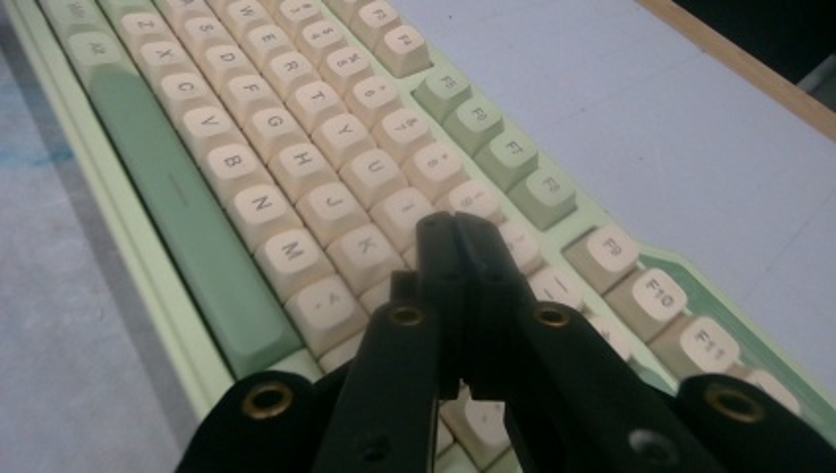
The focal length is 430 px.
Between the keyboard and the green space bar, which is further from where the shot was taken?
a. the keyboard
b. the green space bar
a.
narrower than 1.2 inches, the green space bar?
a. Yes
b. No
a.
